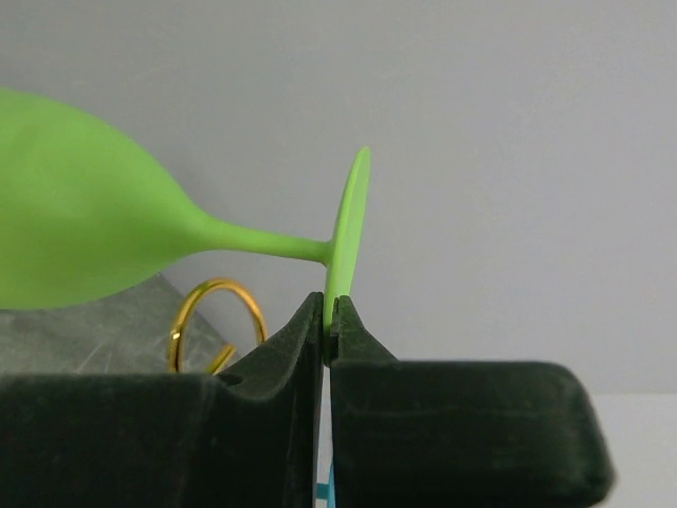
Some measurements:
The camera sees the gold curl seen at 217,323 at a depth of 56.0 centimetres.
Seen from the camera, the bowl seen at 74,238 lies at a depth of 12.7 centimetres.
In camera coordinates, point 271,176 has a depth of 36.3 centimetres.
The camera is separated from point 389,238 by 39.4 centimetres.
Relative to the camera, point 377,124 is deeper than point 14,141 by 19.1 centimetres.
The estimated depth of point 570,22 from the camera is 24.4 centimetres.
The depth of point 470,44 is 26.1 centimetres.
